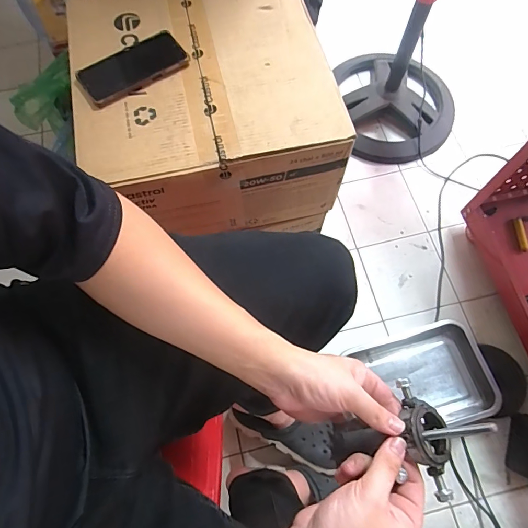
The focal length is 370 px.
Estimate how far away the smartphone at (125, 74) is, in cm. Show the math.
Edges: (86, 92), (180, 45)
Physical size across the view ≈ 16.6 cm
Apparent size = √((180 - 86)² + (92 - 45)²) = 105 px
Distance = focal length × physical size / apparent size = 370 × 16.6 / 105 = 58.5 cm
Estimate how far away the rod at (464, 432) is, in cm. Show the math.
Edges: (422, 436), (497, 427)
Physical size across the view ≈ 6.1 cm
Apparent size = √((497 - 422)² + (436 - 427)²) = 76 px
Distance = focal length × physical size / apparent size = 370 × 6.1 / 76 = 29.7 cm
